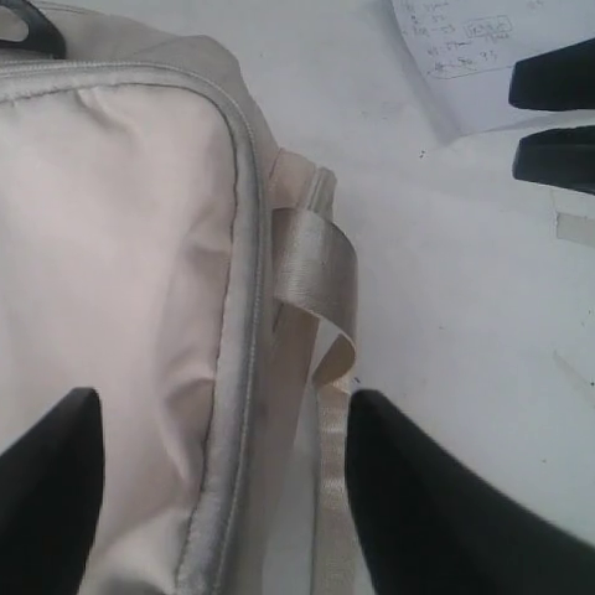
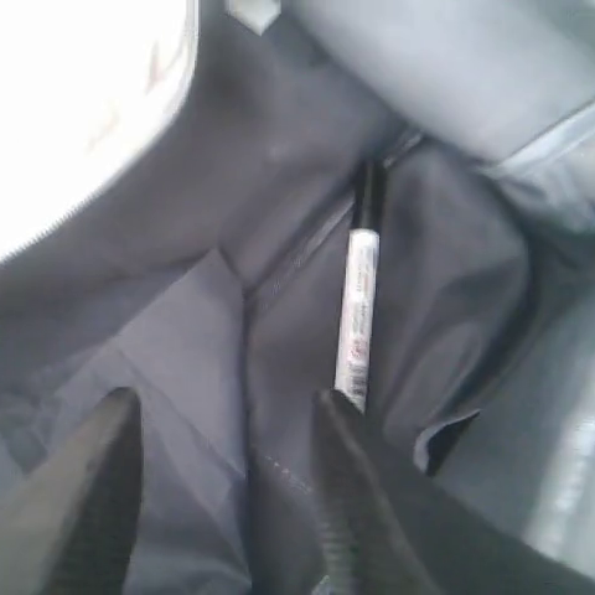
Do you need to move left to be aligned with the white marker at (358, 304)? no
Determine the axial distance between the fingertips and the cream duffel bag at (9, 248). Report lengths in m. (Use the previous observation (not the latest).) 0.085 metres
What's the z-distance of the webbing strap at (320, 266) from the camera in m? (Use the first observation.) 0.207 metres
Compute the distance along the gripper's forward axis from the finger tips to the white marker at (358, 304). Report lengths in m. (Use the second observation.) 0.132 metres
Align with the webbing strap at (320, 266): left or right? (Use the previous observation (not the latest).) right
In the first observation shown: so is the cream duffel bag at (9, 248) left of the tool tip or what yes
